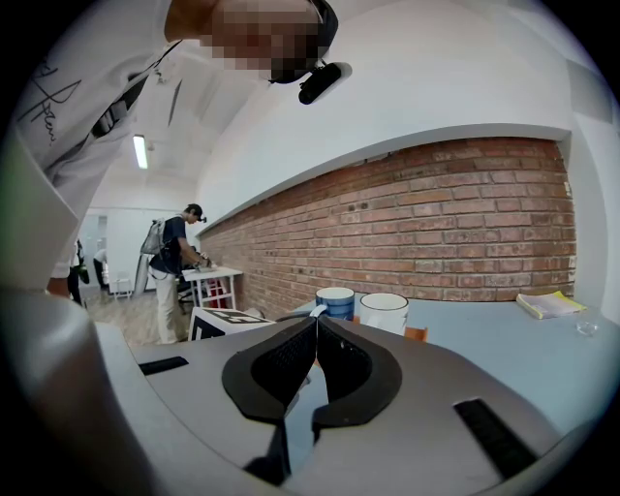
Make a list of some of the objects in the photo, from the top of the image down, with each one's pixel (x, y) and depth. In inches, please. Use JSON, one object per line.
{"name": "white table", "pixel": [195, 277], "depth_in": 46.6}
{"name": "blue mug", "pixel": [339, 302], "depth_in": 9.8}
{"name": "white mug", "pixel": [387, 312], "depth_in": 7.2}
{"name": "orange wooden object", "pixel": [415, 333], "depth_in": 9.4}

